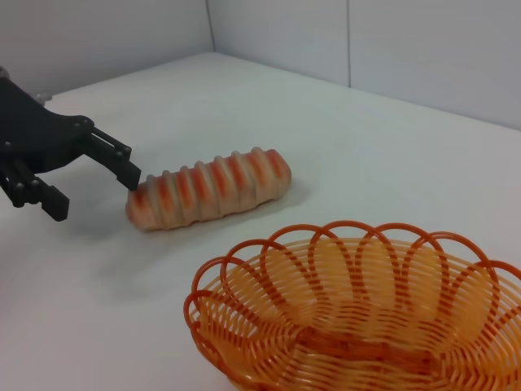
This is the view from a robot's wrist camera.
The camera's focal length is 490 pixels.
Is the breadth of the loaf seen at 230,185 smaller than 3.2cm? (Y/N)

N

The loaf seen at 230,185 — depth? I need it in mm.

About 419mm from the camera.

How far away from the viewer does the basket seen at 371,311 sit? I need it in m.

I'd say 0.295m.

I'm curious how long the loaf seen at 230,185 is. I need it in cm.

It's about 14.4cm long.

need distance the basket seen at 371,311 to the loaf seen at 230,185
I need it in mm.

Approximately 173mm.

